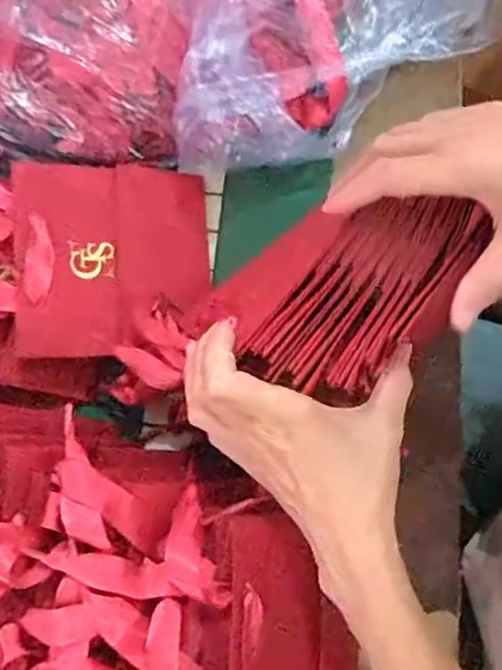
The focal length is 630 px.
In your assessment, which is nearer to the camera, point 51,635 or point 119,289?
point 51,635

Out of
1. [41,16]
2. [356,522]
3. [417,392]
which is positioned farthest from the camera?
[417,392]

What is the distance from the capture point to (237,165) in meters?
0.478

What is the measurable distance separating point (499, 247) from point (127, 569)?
26.3cm

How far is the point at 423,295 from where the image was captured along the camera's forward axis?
34.2 centimetres

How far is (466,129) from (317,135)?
18.8 cm

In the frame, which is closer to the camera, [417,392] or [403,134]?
[403,134]

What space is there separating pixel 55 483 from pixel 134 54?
28.1 cm

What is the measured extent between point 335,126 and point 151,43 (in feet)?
0.500

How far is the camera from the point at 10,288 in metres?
0.437

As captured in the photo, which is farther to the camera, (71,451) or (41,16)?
(41,16)

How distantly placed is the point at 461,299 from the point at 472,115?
99mm

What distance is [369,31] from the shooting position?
496mm

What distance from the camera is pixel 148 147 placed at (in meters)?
0.476

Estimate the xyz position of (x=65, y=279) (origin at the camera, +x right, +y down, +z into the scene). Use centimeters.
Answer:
(-12.8, -4.0, 44.9)

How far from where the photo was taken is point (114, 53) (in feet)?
1.377

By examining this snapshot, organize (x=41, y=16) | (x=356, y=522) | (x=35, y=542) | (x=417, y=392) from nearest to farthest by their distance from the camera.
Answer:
(x=356, y=522), (x=35, y=542), (x=41, y=16), (x=417, y=392)

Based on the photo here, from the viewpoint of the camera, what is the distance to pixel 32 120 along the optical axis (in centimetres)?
45.5

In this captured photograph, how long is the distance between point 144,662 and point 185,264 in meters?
0.266

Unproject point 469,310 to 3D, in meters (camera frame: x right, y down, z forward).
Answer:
(0.116, -0.014, 0.323)

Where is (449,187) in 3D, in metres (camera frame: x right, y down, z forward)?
(0.102, -0.076, 0.310)

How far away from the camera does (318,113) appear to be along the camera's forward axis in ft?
1.579

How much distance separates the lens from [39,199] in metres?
0.451
